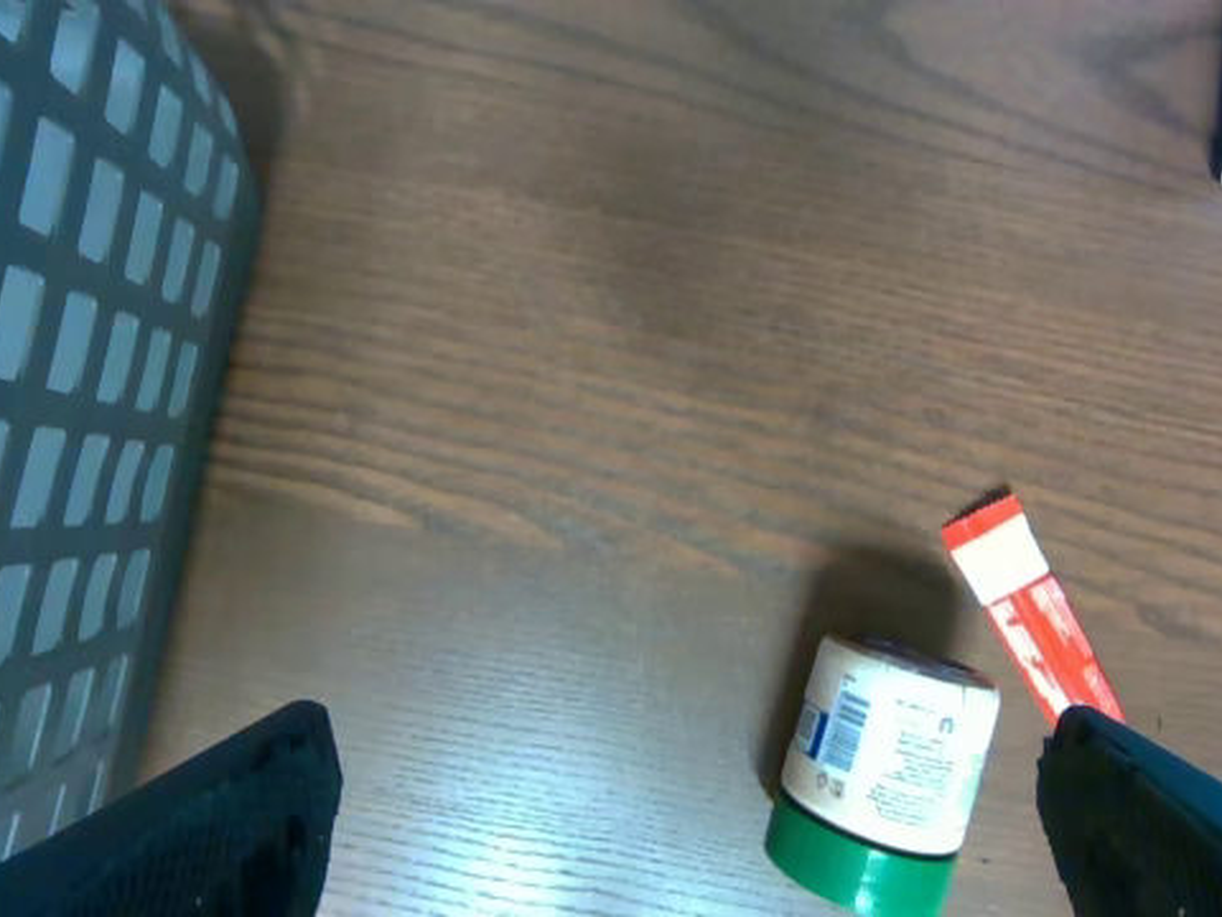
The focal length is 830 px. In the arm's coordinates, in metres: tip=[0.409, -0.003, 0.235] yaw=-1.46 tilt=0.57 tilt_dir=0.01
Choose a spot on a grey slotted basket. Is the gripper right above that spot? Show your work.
Grey slotted basket: pixel (62, 199)
Going straight down, the gripper lands at: (638, 606)
Error right in the picture ≈ -0.147 m
Error up in the picture ≈ 0.107 m
Picture right, in the arm's axes = (cos(yaw), sin(yaw)) = (cos(-1.46), sin(-1.46)) = (0.111, -0.994)
Picture up, in the arm's axes = (-sin(yaw), cos(yaw)) = (0.994, 0.111)
Move = error right × picture right + error up × picture up = -0.147 × (0.111, -0.994) + 0.107 × (0.994, 0.111) = (0.090, 0.158) m
New position = tip + move = (0.409, -0.003) + (0.090, 0.158) = (0.499, 0.155) m
Distance to move = √(0.090² + 0.158²) = 0.182 m
Lined up (within 0.02 m)? 0.182 ≥ 0.02, so no
